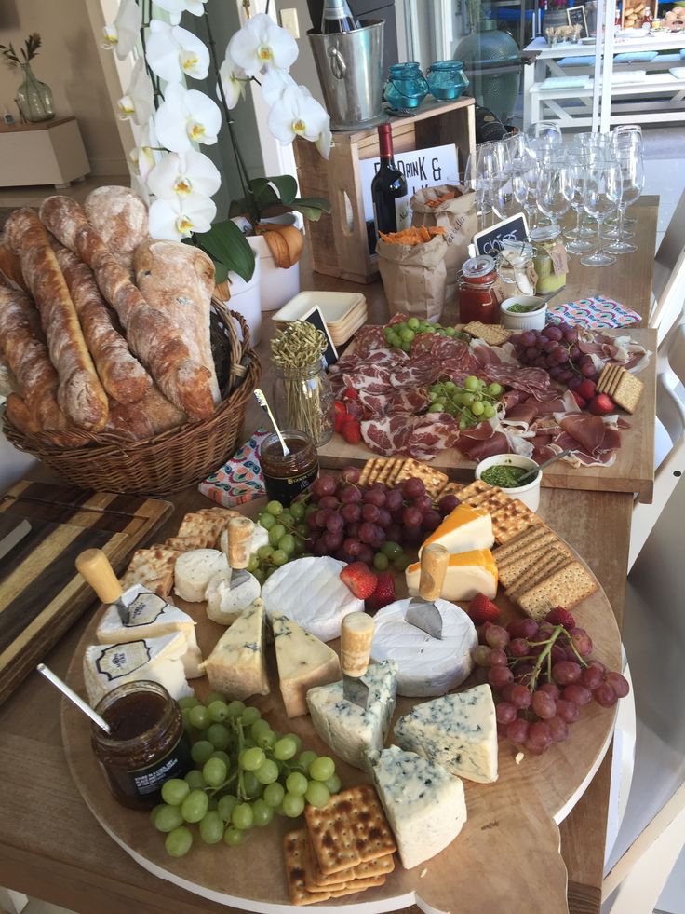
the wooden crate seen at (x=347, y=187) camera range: 2.39m.
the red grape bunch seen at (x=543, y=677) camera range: 1.30m.
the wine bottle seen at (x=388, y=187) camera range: 2.42m.
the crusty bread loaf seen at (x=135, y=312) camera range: 1.66m.
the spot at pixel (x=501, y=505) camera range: 1.54m.
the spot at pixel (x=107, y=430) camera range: 1.62m.
